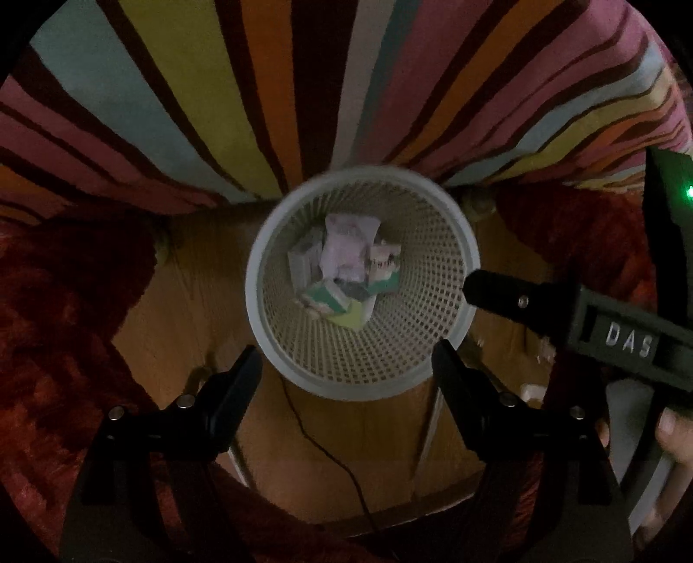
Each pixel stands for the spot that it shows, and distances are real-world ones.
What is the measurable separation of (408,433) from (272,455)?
13.01 inches

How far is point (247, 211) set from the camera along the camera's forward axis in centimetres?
41.6

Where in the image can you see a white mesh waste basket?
(424, 318)

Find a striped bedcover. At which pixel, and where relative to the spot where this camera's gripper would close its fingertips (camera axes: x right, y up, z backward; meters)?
(260, 87), offset (-0.038, 0.121, 0.039)

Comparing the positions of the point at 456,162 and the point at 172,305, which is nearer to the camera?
the point at 456,162

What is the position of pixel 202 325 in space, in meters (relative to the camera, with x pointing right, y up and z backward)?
(-0.260, -0.079, -0.431)

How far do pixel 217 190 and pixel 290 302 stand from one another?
195 mm

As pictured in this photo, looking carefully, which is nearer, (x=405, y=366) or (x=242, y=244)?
(x=405, y=366)

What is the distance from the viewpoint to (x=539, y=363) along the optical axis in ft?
2.09

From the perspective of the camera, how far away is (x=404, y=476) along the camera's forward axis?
1.970 ft

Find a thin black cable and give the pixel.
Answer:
[327, 452]

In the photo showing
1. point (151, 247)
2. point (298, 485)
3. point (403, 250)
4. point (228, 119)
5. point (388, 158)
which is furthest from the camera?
point (298, 485)

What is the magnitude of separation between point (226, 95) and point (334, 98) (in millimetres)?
52

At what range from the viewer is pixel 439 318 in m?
0.32

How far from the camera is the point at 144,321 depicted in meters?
0.40

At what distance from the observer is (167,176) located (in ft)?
0.47

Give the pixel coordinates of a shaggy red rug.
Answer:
[65,303]

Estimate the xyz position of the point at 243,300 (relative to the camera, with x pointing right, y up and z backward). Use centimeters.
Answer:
(-18.0, -3.3, -44.1)

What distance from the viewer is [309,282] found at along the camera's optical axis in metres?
0.38

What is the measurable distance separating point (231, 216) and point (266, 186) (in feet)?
0.72

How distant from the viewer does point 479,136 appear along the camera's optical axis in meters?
0.16
